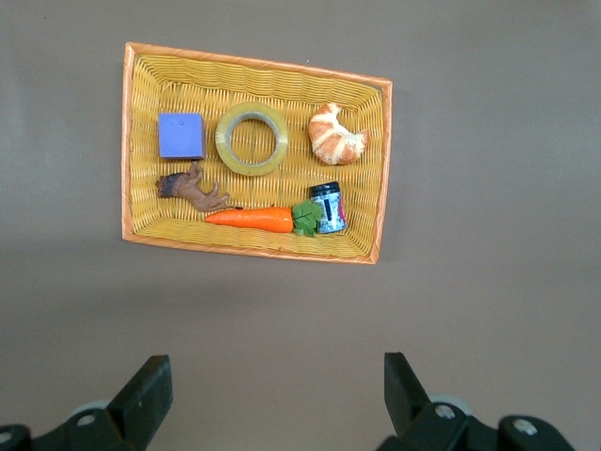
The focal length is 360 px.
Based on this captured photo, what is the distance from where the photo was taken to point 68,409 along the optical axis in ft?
1.985

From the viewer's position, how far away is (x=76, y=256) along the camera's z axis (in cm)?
58.9

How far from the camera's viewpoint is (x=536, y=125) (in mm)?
646

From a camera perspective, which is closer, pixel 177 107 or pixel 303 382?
pixel 177 107

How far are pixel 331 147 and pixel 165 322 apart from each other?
40.0cm

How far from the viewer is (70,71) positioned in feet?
1.853

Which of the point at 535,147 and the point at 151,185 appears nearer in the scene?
the point at 151,185

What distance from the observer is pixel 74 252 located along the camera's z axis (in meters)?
0.589

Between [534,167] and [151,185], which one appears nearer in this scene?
[151,185]

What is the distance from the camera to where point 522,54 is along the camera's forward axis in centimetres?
63.2

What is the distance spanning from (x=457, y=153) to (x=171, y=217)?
1.649 feet

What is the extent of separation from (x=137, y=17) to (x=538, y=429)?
69.1 centimetres

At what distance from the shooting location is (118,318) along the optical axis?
0.604 meters

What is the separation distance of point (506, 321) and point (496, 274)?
94 millimetres

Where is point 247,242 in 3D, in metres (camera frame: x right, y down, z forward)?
(-0.086, 0.025, 0.569)

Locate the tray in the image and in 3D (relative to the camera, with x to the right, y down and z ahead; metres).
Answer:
(254, 65), at (-0.069, -0.235, 0.526)

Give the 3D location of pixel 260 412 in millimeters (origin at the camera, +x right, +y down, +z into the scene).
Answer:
(-75, 331, 644)

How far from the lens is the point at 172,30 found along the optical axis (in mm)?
576
